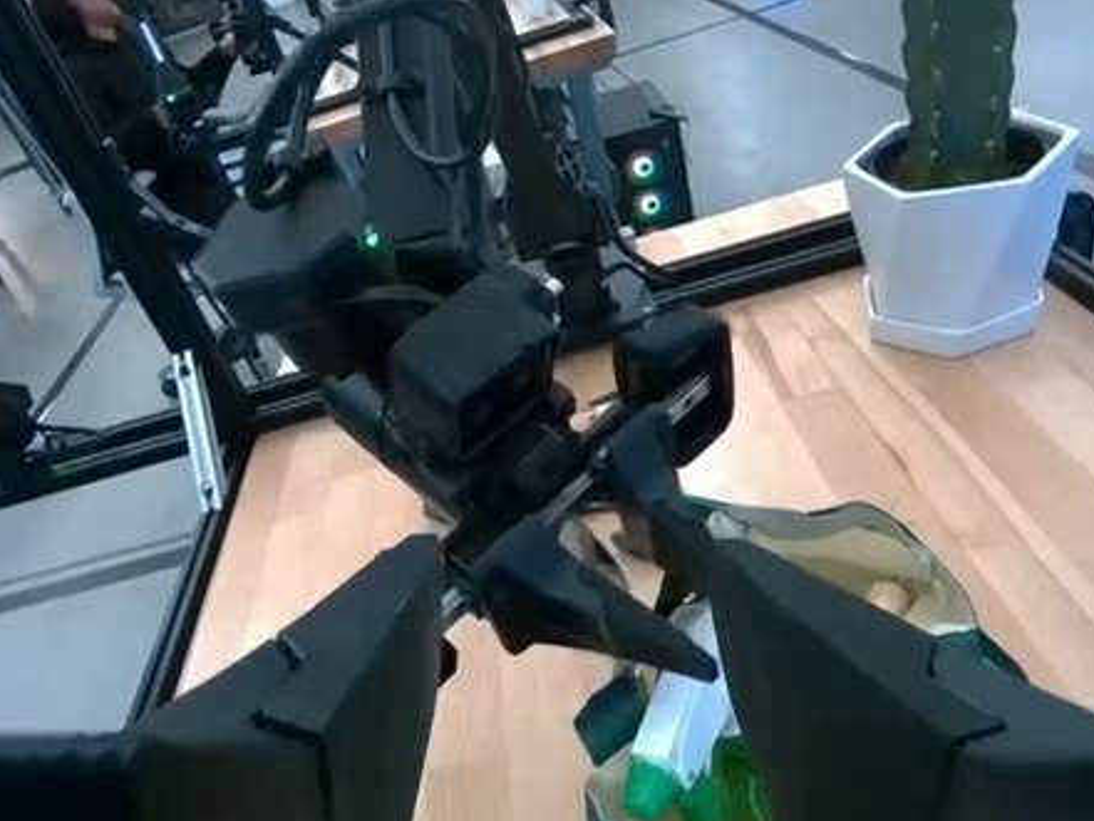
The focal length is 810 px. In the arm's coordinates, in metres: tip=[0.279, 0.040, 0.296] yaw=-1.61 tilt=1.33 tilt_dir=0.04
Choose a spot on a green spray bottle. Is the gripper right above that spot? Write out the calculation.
Green spray bottle: pixel (675, 740)
Spot straight below the gripper: below the image
Offset right in the image ≈ -0.003 m
Offset up in the image ≈ 0.073 m
Image right, in the arm's axes = (cos(yaw), sin(yaw)) = (cos(-1.61), sin(-1.61)) = (-0.039, -0.999)
Image up, in the arm's axes = (-sin(yaw), cos(yaw)) = (0.999, -0.039)
Move = offset right × image right + offset up × image up = -0.003 × (-0.039, -0.999) + 0.073 × (0.999, -0.039) = (0.073, 0.000) m
Goal = tip + move = (0.279, 0.040) + (0.073, 0.000) = (0.352, 0.040) m
Length of the move = √(0.073² + 0.000²) = 0.073 m
Lined up (within 0.02 m)? 0.073 ≥ 0.02, so no
